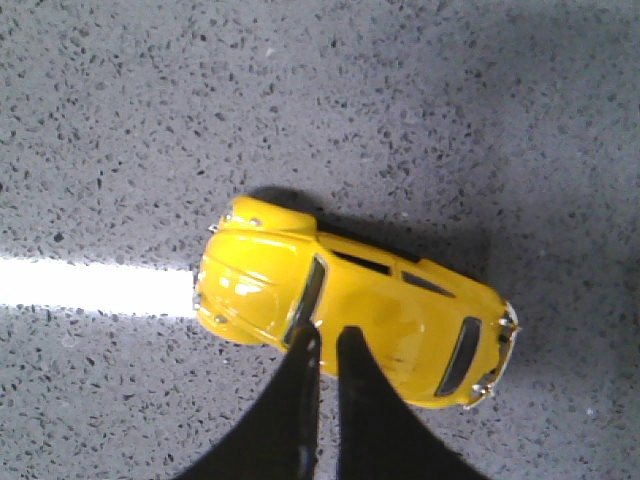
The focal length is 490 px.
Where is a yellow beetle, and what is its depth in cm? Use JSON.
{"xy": [438, 330], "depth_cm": 14.5}
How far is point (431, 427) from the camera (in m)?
0.185
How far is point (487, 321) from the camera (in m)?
0.155
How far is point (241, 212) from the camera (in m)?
0.160
